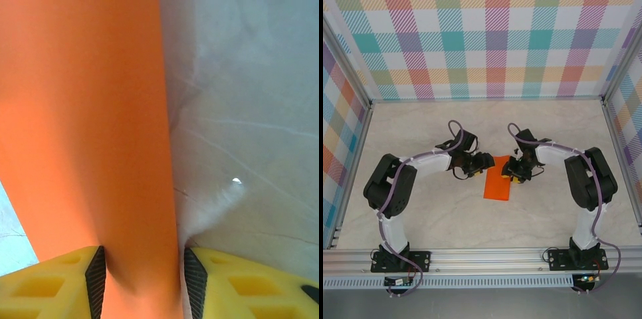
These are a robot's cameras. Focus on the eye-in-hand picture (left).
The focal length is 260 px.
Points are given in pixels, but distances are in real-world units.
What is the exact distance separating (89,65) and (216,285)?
63mm

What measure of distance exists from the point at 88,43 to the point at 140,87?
1.6 cm

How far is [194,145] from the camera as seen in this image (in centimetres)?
7.0

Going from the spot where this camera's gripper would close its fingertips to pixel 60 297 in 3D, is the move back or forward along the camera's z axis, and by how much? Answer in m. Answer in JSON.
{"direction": "back", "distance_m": 0.034}

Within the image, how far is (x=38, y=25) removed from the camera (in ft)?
0.216

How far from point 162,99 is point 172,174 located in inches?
0.94

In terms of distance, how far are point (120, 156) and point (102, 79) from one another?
2.1cm

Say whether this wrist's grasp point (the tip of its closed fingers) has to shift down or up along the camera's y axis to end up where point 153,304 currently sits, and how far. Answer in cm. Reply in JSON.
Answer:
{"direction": "down", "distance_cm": 1.9}

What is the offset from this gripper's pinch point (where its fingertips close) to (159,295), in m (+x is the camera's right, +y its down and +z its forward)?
(0.005, 0.014, 0.001)

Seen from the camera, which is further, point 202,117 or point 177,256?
point 177,256

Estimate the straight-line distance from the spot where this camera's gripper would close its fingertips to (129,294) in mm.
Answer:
19

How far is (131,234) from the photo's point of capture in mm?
84

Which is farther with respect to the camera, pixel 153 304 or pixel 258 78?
pixel 153 304

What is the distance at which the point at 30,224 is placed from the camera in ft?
0.432

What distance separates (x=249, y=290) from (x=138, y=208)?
3.8 centimetres

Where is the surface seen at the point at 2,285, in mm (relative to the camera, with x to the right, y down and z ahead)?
(-39, 32, 62)

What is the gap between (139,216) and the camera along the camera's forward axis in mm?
80

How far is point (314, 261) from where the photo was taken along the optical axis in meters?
0.073

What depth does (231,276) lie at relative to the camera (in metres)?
0.071

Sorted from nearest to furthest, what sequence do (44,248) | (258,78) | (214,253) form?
1. (258,78)
2. (214,253)
3. (44,248)

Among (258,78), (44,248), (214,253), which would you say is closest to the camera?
(258,78)

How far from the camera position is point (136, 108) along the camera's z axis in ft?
0.213

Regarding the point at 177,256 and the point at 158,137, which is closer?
the point at 158,137

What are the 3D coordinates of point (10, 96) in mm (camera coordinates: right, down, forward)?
(-51, -22, 86)

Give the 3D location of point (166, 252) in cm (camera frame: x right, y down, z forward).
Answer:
(0.2, 3.1, 8.7)

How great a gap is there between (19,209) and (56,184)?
48 mm

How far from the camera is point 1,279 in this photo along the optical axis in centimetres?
6.5
